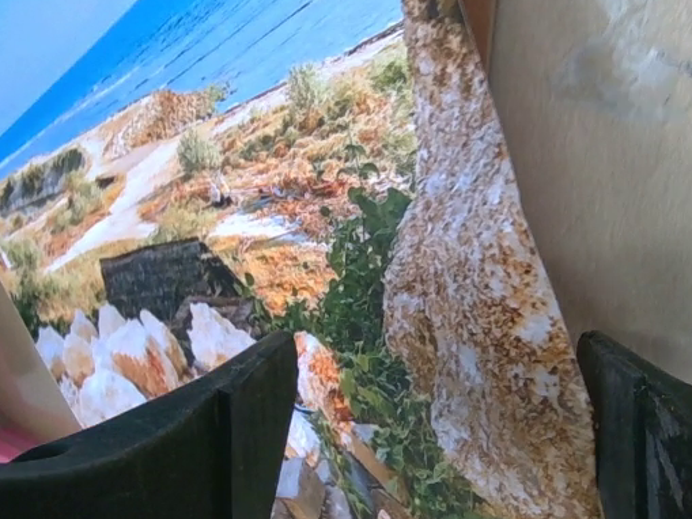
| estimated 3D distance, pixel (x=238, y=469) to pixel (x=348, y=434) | 9 cm |
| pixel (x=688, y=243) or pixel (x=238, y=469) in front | pixel (x=238, y=469) |
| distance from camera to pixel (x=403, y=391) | 17 cm |
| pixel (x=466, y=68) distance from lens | 13 cm |
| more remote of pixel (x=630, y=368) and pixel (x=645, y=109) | pixel (x=645, y=109) |
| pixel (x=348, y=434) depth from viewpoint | 19 cm |
